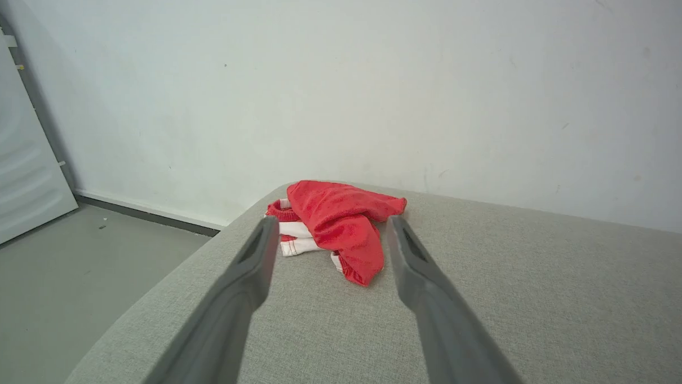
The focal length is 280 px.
Pixel [102, 203]: more than 84 cm from the lens or not? Yes or no? Yes.
What depth does the camera see pixel [568, 353] at (cm)? About 22 cm.
Order pixel [79, 47] and pixel [195, 289] by distance to the camera: which is closest? Pixel [195, 289].
How far is pixel [297, 215] from me, looking through this camera (cm)? About 36 cm.
Pixel [51, 83] — depth (cm)? About 98 cm.
Pixel [223, 140] is how far from the camera (cm)? About 82 cm.
How far is pixel [79, 47] located from pixel [102, 203] (cm)? About 70 cm.
